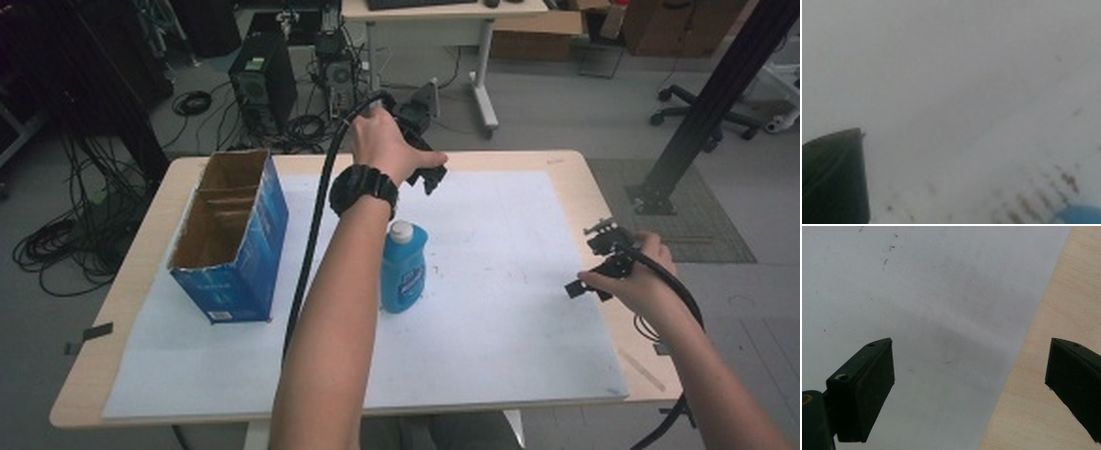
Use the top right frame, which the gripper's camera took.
measured depth of the surface at (913,32) = 30.4 centimeters
the surface at (946,95) depth = 29.8 centimeters
the surface at (865,134) camera range = 30.3 centimeters
